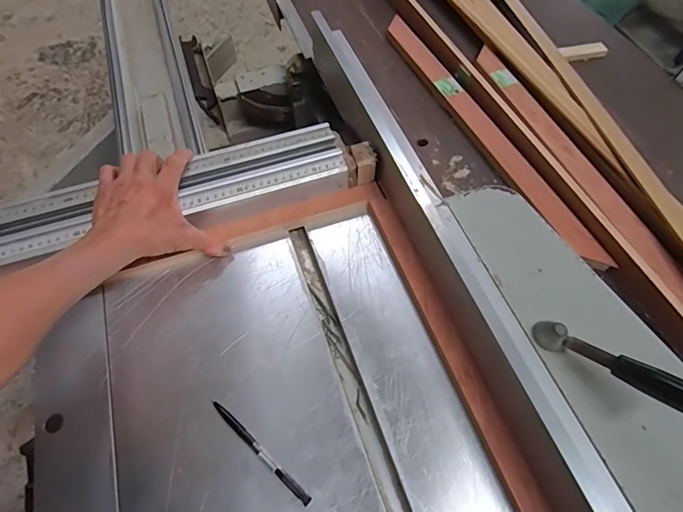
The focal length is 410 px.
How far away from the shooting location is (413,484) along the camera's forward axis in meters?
0.419

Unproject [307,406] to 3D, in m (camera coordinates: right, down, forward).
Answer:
(-0.037, 0.164, 0.449)

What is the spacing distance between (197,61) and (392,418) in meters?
1.070

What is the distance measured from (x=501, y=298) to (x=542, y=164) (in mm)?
269

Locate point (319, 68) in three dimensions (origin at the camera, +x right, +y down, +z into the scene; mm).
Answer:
(-41, -351, 773)

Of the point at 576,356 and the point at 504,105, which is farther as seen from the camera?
the point at 504,105

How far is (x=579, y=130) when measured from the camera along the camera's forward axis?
644mm

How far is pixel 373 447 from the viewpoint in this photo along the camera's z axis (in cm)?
44.9

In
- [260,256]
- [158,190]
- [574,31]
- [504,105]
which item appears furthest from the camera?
[574,31]

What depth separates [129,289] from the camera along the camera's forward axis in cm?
52.6

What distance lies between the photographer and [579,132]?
2.100 feet

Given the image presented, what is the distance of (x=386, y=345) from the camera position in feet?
1.596

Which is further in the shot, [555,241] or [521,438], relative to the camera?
[555,241]

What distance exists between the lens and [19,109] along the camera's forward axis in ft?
6.507

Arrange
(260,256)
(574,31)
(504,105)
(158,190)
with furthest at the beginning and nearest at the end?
(574,31), (504,105), (260,256), (158,190)

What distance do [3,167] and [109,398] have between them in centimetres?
191.7

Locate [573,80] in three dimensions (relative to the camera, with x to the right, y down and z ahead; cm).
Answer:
(40.0, -30.4, 71.1)

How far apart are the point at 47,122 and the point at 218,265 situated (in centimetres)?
200.9

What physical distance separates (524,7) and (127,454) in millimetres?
1031

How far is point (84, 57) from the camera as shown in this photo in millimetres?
2253

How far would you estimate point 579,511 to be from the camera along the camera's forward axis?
0.398 metres

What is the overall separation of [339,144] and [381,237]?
143 millimetres

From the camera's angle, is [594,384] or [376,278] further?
[376,278]
